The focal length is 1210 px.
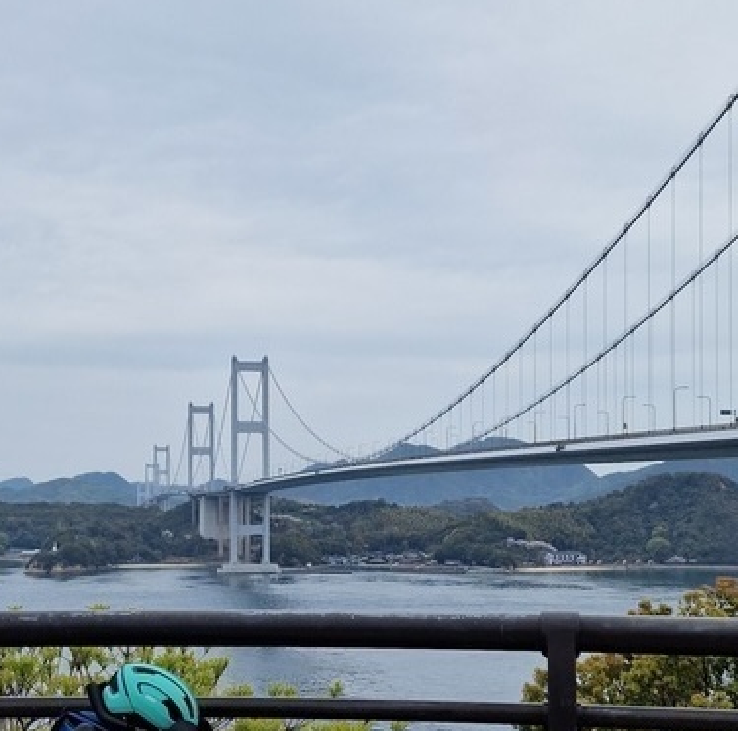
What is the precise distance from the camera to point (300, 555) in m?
40.4

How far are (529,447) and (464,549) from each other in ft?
18.3

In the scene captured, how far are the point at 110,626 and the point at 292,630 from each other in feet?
1.31

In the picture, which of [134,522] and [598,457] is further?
[134,522]

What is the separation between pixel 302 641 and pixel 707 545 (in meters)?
20.8

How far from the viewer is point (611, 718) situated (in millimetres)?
2578

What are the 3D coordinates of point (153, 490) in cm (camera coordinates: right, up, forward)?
(-1324, -773, 7322)

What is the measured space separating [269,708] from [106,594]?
89.5ft

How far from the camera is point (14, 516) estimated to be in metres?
42.6

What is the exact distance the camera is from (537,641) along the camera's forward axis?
2546mm

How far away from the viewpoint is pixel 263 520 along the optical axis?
39211 millimetres

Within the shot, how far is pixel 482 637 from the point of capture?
2.59 metres

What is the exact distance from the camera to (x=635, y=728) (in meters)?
2.58

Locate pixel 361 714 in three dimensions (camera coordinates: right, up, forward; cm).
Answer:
(-2, -75, 255)

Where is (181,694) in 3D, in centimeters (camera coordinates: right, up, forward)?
(-36, -63, 226)

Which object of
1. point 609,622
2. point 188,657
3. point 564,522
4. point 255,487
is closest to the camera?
point 609,622

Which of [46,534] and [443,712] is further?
[46,534]

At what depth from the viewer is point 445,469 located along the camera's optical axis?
87.9 feet

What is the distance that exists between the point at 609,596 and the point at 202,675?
1927 centimetres

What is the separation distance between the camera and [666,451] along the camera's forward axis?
1995cm

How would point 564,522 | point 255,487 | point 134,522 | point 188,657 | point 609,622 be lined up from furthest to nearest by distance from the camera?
point 134,522 > point 255,487 > point 564,522 > point 188,657 > point 609,622

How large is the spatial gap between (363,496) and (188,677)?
37.1 metres

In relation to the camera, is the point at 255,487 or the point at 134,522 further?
the point at 134,522
